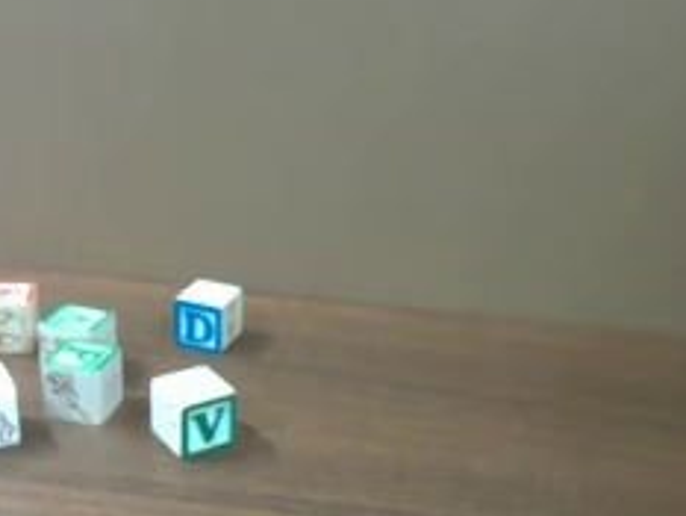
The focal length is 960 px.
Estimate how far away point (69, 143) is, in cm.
59.0
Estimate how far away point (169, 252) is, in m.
0.621
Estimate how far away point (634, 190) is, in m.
0.599
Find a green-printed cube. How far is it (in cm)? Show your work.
Position in the image: (78, 367)
Endpoints: (42, 383), (122, 383)
Size in the image = 122 − 42 = 80 px
Real size ≈ 3.7 cm
Distance from the camera = focal length × real size / size in the image = 960 × 3.7 / 80 = 44.4 cm
